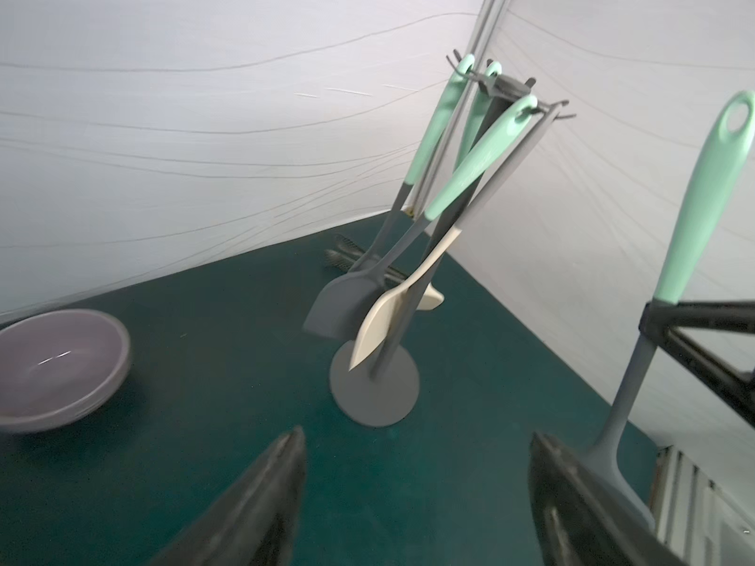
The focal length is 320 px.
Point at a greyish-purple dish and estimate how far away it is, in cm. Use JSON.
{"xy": [49, 368], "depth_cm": 32.3}
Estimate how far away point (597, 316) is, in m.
0.62
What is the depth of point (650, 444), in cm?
58.2
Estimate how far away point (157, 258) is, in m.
0.44
